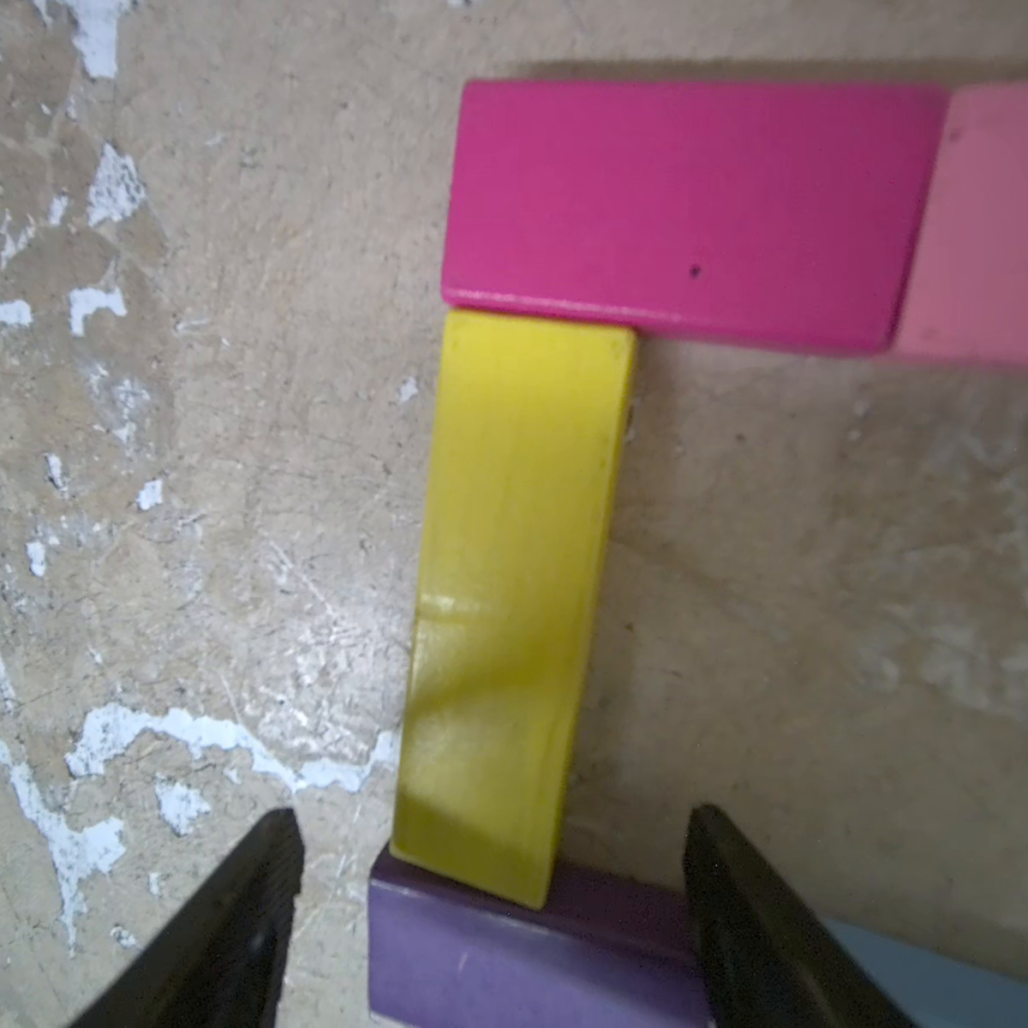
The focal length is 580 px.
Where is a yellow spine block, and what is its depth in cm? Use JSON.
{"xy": [512, 604], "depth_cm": 9.1}
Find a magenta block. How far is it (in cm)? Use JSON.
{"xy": [681, 206], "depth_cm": 7.6}
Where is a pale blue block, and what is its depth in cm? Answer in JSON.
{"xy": [960, 978], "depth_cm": 9.1}
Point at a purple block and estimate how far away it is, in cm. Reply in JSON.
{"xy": [524, 951], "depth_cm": 9.9}
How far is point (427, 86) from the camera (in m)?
0.098
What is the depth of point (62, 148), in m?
0.121
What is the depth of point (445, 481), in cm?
9.2
